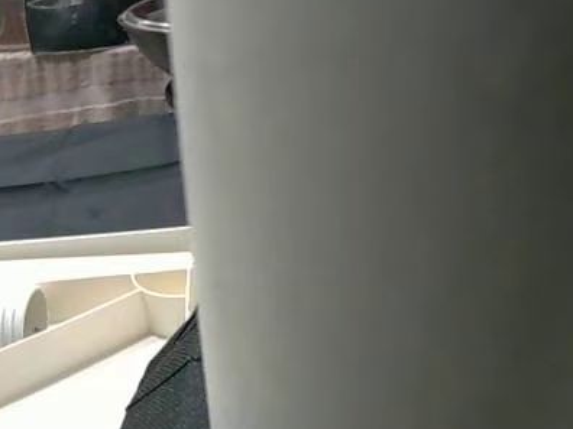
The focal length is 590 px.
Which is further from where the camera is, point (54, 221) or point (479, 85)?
point (54, 221)

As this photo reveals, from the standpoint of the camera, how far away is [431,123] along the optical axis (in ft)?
0.129

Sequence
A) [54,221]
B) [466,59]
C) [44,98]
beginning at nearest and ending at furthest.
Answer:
[466,59]
[54,221]
[44,98]

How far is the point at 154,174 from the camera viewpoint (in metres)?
0.497

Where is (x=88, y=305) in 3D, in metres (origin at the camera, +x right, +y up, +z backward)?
(-0.109, -0.050, -0.324)

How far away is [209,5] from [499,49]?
2.0 centimetres

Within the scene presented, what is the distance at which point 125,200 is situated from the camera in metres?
0.460

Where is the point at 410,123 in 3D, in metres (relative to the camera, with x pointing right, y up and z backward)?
(0.008, 0.006, -0.040)

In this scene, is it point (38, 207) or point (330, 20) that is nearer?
point (330, 20)

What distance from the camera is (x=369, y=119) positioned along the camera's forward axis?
40 millimetres

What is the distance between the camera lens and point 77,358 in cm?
29.7

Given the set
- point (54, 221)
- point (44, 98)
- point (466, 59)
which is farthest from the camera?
point (44, 98)

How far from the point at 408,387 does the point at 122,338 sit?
283 mm

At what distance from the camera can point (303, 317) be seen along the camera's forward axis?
0.049 meters

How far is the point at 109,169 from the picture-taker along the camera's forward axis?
1.680 feet

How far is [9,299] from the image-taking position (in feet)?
0.982

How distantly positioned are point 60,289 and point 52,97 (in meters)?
0.767

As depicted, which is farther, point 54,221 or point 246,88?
point 54,221

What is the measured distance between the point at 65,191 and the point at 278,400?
464 millimetres

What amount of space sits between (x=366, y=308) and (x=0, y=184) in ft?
1.704

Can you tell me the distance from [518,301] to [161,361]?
53 mm

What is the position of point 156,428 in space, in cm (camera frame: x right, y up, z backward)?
(-1.5, -2.5, -6.7)

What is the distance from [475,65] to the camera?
0.123 ft
